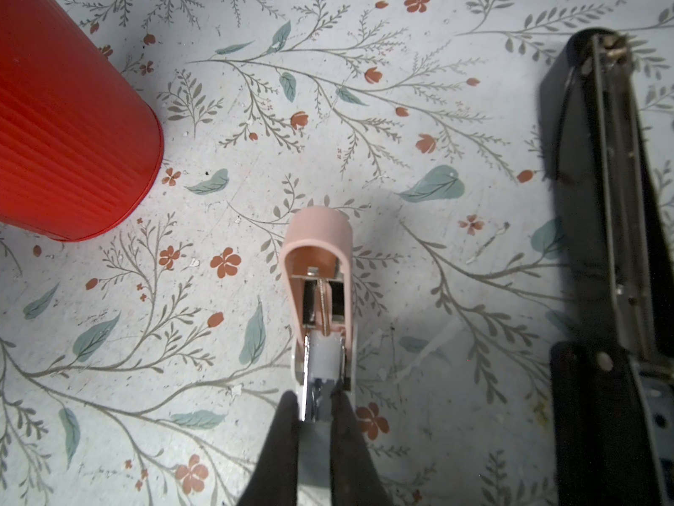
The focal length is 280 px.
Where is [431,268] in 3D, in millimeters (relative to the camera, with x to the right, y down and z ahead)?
(47, 7, 147)

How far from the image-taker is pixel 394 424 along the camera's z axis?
13.1 cm

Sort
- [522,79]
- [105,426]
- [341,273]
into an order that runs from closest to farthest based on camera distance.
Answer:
[341,273] → [105,426] → [522,79]

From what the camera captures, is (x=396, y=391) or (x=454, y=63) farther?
(x=454, y=63)

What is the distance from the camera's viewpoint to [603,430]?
0.112 m

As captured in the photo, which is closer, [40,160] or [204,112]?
[40,160]

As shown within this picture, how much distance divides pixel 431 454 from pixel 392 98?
175 millimetres

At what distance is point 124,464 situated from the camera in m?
0.134

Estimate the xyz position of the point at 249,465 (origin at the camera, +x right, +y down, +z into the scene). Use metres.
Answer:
(-0.041, 0.092, 0.131)

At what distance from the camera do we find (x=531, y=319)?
13.8cm

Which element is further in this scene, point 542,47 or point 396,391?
point 542,47

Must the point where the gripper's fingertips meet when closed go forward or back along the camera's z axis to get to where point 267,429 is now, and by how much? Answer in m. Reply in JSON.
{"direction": "forward", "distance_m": 0.039}

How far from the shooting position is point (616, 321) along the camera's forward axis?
4.39 inches

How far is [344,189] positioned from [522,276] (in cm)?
9.7

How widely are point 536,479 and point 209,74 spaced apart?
0.895 ft

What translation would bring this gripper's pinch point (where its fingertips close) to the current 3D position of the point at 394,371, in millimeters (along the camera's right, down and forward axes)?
(35, 3, 41)

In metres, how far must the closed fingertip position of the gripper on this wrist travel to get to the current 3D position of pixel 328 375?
0.023

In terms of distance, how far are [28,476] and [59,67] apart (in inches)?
7.42

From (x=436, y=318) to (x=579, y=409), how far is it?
59 millimetres

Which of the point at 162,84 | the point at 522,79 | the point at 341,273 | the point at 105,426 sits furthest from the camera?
the point at 162,84

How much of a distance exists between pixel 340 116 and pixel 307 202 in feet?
0.184

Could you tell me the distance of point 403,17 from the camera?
0.615 ft

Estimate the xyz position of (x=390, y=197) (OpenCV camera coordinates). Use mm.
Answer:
(29, -28, 158)

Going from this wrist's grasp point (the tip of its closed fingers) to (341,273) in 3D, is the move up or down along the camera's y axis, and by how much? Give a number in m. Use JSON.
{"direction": "up", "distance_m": 0.043}

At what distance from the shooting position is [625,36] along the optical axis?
5.36 inches

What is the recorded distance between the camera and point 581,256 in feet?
0.424

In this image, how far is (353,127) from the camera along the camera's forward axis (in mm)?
170
